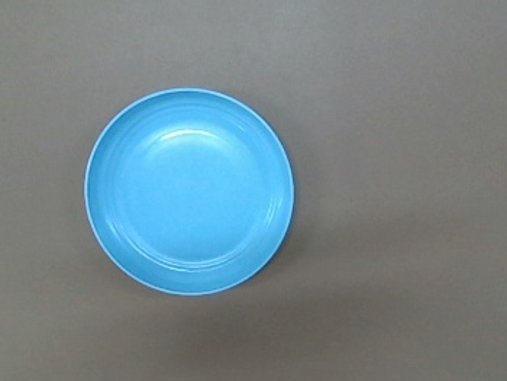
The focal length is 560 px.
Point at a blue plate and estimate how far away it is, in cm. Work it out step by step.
Position in the image: (190, 187)
Endpoints: (86, 191), (293, 191)
Size in the image = 293 - 86 = 207 px
Real size ≈ 19.6 cm
Distance from the camera = focal length * real size / size in the image = 560 * 19.6 / 207 = 53.0 cm
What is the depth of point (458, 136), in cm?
54.1
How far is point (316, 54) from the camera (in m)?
0.53
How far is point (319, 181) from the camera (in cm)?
55.0
